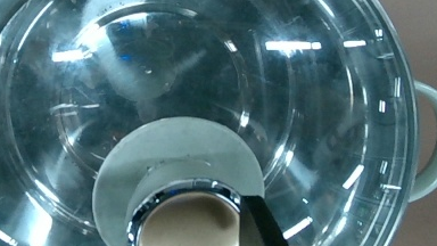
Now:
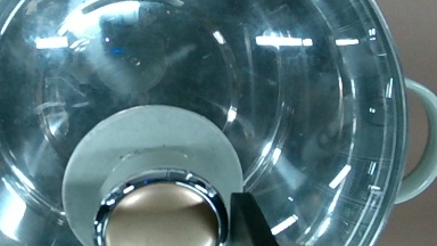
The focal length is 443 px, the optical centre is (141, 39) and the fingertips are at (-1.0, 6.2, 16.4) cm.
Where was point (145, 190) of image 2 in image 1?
[175, 200]
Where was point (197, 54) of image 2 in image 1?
[208, 60]
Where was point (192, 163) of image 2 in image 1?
[216, 171]
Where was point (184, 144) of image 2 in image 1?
[207, 152]
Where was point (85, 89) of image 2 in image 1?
[99, 98]
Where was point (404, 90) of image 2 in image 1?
[414, 92]
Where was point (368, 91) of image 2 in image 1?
[377, 92]
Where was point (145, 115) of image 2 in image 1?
[169, 127]
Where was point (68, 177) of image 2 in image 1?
[98, 189]
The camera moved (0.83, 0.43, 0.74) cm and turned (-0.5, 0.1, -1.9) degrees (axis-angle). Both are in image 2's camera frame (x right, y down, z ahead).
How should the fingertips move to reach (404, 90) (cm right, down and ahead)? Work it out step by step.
In image 1: (414, 92)
Lens distortion: small
Corrected for the turn = (414, 92) rotated by (0.5, -0.1, 1.9) degrees = (411, 97)
Shift in x = 411 − 404 = 7 px, too small to triangulate
Depth ≈ 18.6 cm
Right of the camera ≈ 11.2 cm
Down from the camera ≈ 2.2 cm
Offset = (right, down, depth) − fingertips = (11.2, 2.2, 18.6) − (-1.0, 6.2, 16.4) = (12.2, -4.0, 2.2) cm
Between the fingers? no
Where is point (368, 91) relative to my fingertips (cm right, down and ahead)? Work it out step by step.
In image 1: (377, 92)
Lens distortion: small
Corrected for the turn = (377, 92) rotated by (0.5, -0.1, 1.9) degrees = (374, 96)
Shift in x = 374 − 368 = 6 px, too small to triangulate
Depth ≈ 19.1 cm
Right of the camera = (x − centre x) × depth ÷ focal length = (368 − 141) × 19.1 ÷ 443 = 9.8 cm
Down from the camera = (y − centre y) × depth ÷ focal length = (91 − 39) × 19.1 ÷ 443 = 2.2 cm
Offset = (right, down, depth) − fingertips = (9.8, 2.2, 19.1) − (-1.0, 6.2, 16.4) = (10.8, -4.0, 2.7) cm
Between the fingers? no
